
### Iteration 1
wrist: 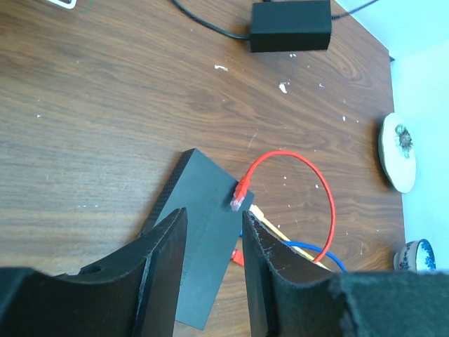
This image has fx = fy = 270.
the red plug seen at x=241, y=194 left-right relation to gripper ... right
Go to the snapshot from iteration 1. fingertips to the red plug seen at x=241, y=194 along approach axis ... 10.4 cm

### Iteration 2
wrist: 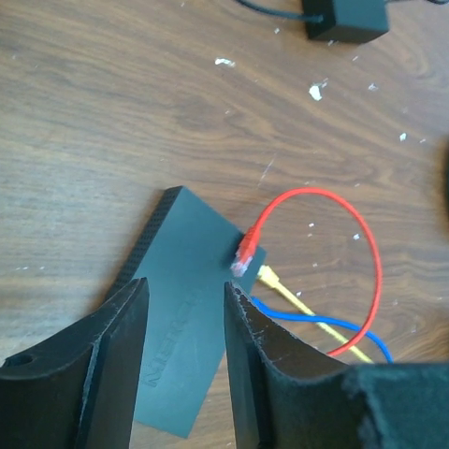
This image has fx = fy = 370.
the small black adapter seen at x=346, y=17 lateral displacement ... right: 15.4 cm

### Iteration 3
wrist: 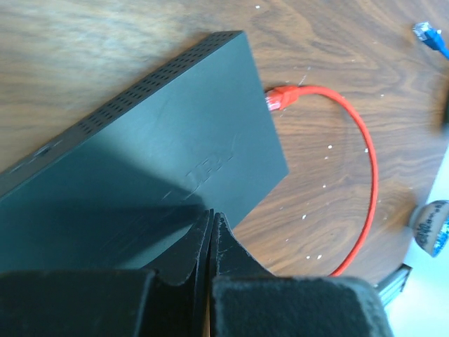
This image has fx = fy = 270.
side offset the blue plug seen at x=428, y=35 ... right: 22.3 cm
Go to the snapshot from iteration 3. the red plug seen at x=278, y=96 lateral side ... right
